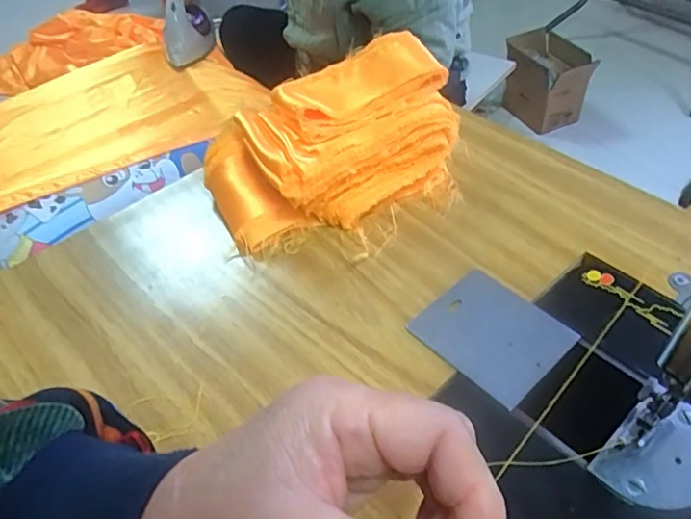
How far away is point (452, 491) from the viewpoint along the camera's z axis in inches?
5.80

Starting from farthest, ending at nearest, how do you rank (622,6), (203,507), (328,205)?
(622,6), (328,205), (203,507)

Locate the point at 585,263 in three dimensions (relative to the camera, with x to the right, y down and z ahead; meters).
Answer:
(0.147, 0.002, 0.326)

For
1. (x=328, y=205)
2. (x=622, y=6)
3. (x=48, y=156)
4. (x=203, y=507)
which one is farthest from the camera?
(x=622, y=6)

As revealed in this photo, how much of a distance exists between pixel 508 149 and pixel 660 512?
0.27 m

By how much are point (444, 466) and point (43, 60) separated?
2.50m

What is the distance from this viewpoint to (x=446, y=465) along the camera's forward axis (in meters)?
0.15

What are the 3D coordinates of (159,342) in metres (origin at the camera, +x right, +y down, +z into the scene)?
(-0.106, 0.047, 0.309)

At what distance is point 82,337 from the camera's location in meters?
0.32

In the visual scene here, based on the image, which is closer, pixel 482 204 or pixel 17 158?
pixel 482 204

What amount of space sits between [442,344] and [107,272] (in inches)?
8.55

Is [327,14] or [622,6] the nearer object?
[327,14]

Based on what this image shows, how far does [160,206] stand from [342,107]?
149 mm

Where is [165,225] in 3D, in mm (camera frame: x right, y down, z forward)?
(-124, -23, 377)

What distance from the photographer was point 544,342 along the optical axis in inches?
11.33

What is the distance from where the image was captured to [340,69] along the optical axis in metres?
0.38

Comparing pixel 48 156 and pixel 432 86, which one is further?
pixel 48 156

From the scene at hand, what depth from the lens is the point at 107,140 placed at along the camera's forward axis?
1.00 m

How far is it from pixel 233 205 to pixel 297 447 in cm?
24.1

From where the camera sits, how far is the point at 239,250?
1.161ft

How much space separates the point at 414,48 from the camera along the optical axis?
383 mm

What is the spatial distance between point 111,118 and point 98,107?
0.07 m

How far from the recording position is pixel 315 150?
346mm
